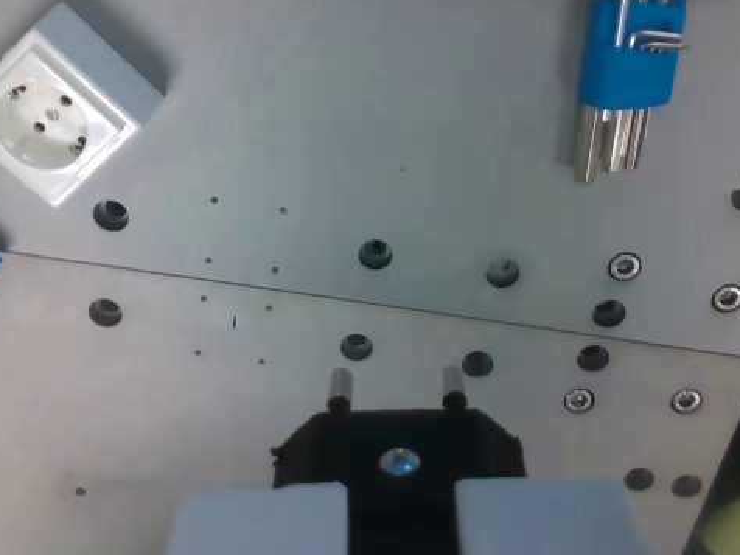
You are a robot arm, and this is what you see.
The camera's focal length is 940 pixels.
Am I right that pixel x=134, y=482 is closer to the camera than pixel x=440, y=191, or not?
no

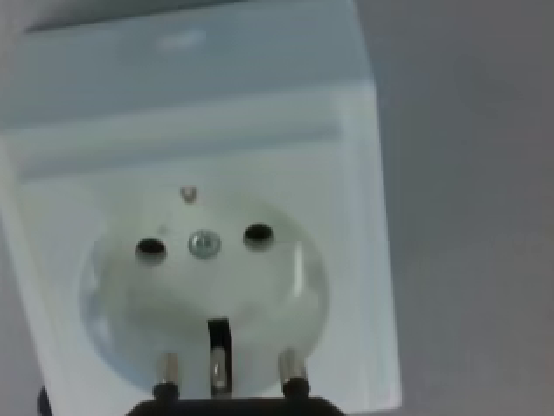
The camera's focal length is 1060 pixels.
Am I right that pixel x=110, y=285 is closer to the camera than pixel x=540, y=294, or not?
yes

